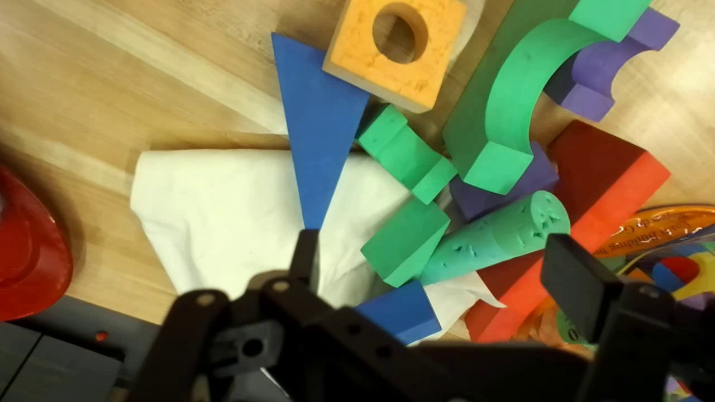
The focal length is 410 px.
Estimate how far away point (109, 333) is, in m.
2.121
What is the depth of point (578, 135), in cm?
33.8
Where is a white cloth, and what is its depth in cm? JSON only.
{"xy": [214, 197], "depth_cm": 33.9}
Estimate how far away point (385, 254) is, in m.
0.342
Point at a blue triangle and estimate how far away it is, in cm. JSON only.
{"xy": [324, 101], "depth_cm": 28.0}
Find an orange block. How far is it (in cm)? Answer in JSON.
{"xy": [405, 82], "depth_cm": 26.3}
